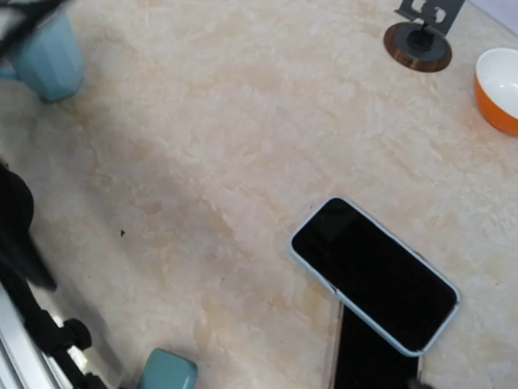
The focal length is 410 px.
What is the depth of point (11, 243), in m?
0.200
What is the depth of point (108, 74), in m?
0.483
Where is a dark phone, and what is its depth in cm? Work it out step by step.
Location: (373, 271)
Opposite edges: (313, 217), (440, 327)
Apparent size = sqrt((440 - 313)^2 + (327 - 217)^2) = 168 px
True size: about 14.6 cm
Depth = focal length * true size / apparent size = 410 * 14.6 / 168 = 35.6 cm
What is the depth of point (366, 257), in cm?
35.1
